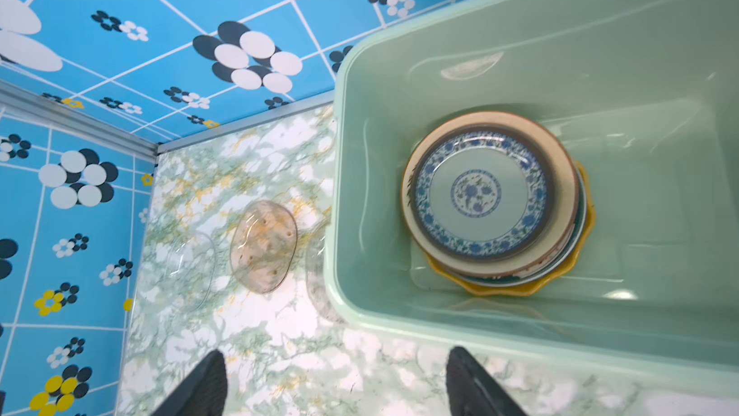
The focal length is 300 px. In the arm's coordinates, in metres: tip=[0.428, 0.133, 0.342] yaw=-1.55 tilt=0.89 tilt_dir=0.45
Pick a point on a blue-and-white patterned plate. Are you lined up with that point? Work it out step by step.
Blue-and-white patterned plate: at (480, 182)
Spot straight below the gripper: (418, 333)
Error right in the image ≈ 0.054 m
Error up in the image ≈ 0.142 m
Image right, in the arm's axes = (cos(yaw), sin(yaw)) = (cos(-1.55), sin(-1.55)) = (0.021, -1.000)
Image up, in the arm's axes = (-sin(yaw), cos(yaw)) = (1.000, 0.021)
Move = error right × image right + error up × image up = 0.054 × (0.021, -1.000) + 0.142 × (1.000, 0.021) = (0.143, -0.051) m
New position = tip + move = (0.428, 0.133) + (0.143, -0.051) = (0.571, 0.082) m
Length of the move = √(0.143² + (-0.051)²) = 0.152 m
Lined up (within 0.02 m)? 0.152 ≥ 0.02, so no
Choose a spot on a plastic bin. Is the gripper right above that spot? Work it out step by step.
Plastic bin: at (604, 48)
Spot straight below the gripper: (418, 333)
Error right in the image ≈ 0.165 m
Error up in the image ≈ 0.220 m
Image right, in the arm's axes = (cos(yaw), sin(yaw)) = (cos(-1.55), sin(-1.55)) = (0.021, -1.000)
Image up, in the arm's axes = (-sin(yaw), cos(yaw)) = (1.000, 0.021)
Move = error right × image right + error up × image up = 0.165 × (0.021, -1.000) + 0.220 × (1.000, 0.021) = (0.223, -0.160) m
New position = tip + move = (0.428, 0.133) + (0.223, -0.160) = (0.651, -0.027) m
Length of the move = √(0.223² + (-0.160)²) = 0.274 m
Lined up (within 0.02 m)? 0.274 ≥ 0.02, so no
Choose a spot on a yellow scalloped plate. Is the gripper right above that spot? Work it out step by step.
Yellow scalloped plate: at (526, 289)
Spot straight below the gripper: (418, 333)
Error right in the image ≈ 0.082 m
Error up in the image ≈ 0.032 m
Image right, in the arm's axes = (cos(yaw), sin(yaw)) = (cos(-1.55), sin(-1.55)) = (0.021, -1.000)
Image up, in the arm's axes = (-sin(yaw), cos(yaw)) = (1.000, 0.021)
Move = error right × image right + error up × image up = 0.082 × (0.021, -1.000) + 0.032 × (1.000, 0.021) = (0.034, -0.081) m
New position = tip + move = (0.428, 0.133) + (0.034, -0.081) = (0.462, 0.052) m
Length of the move = √(0.034² + (-0.081)²) = 0.088 m
Lined up (within 0.02 m)? 0.088 ≥ 0.02, so no
